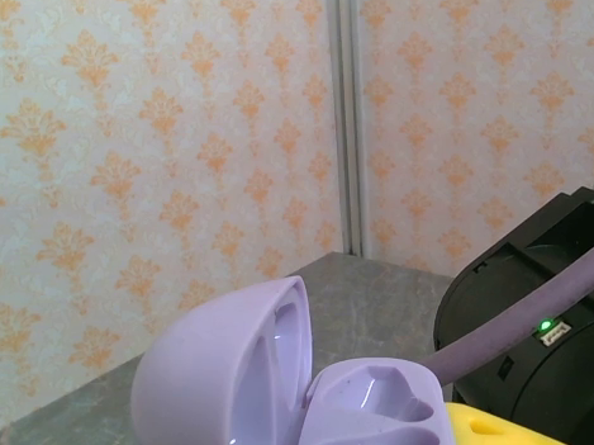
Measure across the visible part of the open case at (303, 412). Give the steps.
Real span: about 4.1 cm
Edges: (132, 415), (446, 411)
Span in pixels = sqrt((446 - 132)^2 + (415 - 411)^2) = 314 px
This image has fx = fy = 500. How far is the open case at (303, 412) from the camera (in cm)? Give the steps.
Depth = focal length * real span / span in pixels = 500 * 4.1 / 314 = 6.5 cm
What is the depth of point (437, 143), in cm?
80.5
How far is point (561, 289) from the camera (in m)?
0.110
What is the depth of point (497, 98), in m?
0.729
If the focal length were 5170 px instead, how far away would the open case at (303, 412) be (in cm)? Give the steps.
Depth = focal length * real span / span in pixels = 5170 * 4.1 / 314 = 67.5 cm
